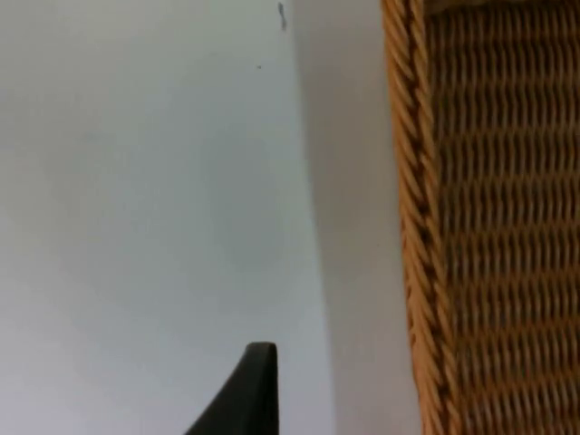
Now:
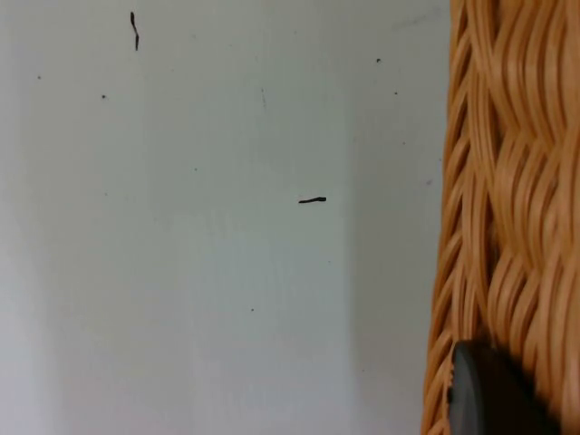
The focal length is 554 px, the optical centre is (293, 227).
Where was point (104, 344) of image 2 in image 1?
[263, 272]
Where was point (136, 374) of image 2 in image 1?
[287, 300]
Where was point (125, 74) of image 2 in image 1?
[276, 59]
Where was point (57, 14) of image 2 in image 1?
[229, 19]
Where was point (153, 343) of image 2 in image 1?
[301, 275]
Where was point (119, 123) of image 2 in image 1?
[272, 96]
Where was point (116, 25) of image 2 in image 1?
[270, 24]
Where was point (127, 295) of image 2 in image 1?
[279, 233]
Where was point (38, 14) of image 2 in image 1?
[216, 20]
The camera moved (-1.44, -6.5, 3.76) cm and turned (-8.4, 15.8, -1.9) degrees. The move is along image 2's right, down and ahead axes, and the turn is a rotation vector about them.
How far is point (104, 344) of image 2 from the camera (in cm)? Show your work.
In image 1: (263, 272)
Lens distortion: small
Corrected for the turn = (263, 272) rotated by (8.4, -15.8, 1.9) degrees = (103, 187)
Shift in y = 187 - 344 = -157 px
Pixels from centre = 187 - 227 = -40 px
Depth = (focal length · move down - pixels from centre · move ahead) / shift = (554 · (-6.5) - (-40) · 3.76) / (-157) = (-3601 - (-150.4)) / (-157) = -3450.6 / (-157) = 22.0 cm
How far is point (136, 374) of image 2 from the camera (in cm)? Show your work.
In image 1: (287, 300)
Lens distortion: small
Corrected for the turn = (287, 300) rotated by (8.4, -15.8, 1.9) degrees = (129, 216)
Shift in y = 216 - 374 = -158 px
Pixels from centre = 216 - 227 = -11 px
Depth = (focal length · move down - pixels from centre · move ahead) / shift = (554 · (-6.5) - (-11) · 3.76) / (-158) = (-3601 - (-41.36)) / (-158) = -3559.64 / (-158) = 22.5 cm
